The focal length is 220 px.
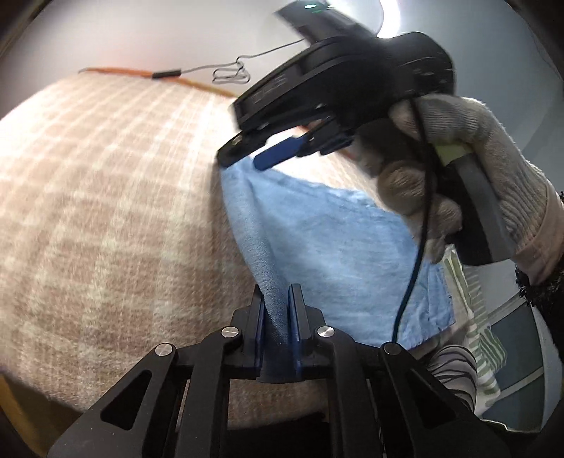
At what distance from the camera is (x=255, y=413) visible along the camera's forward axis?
110 millimetres

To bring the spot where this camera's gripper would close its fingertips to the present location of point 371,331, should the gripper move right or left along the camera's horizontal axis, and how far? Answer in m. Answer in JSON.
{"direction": "right", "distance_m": 0.096}

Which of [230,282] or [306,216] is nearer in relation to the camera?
[230,282]

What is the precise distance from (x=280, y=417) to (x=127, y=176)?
0.813 ft

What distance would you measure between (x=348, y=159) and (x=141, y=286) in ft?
1.76

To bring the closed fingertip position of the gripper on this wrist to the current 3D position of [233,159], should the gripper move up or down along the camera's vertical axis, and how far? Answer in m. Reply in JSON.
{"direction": "up", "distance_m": 0.086}

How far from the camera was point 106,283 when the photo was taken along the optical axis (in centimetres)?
11.1

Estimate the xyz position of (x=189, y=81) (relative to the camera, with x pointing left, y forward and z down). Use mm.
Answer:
(207, 374, -359)

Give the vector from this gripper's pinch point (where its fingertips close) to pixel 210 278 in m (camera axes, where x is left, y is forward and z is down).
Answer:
(0.053, 0.030, -0.001)

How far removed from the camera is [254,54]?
15.11 inches

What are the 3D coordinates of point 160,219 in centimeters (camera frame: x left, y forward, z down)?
(10.1, 16.6, -1.4)

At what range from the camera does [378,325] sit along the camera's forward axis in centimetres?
20.3

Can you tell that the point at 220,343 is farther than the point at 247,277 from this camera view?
No

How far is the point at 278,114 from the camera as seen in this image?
10.7 cm

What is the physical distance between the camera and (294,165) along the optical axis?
33.0cm

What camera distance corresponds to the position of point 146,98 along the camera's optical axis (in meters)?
0.26

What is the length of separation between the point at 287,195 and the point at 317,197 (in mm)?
49

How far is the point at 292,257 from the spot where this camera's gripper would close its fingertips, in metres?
0.08

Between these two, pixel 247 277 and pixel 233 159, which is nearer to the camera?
pixel 233 159

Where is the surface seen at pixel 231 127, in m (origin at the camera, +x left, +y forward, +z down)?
(0.081, 0.329, -0.185)

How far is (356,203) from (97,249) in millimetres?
329

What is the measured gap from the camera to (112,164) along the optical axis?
0.16 meters

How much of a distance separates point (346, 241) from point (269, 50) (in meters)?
0.48

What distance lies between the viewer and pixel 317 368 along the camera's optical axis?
2.58 inches

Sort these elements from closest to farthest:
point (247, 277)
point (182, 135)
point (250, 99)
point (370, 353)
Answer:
point (370, 353)
point (250, 99)
point (247, 277)
point (182, 135)

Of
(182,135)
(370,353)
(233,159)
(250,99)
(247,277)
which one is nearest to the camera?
(370,353)

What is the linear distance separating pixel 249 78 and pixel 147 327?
0.56 meters
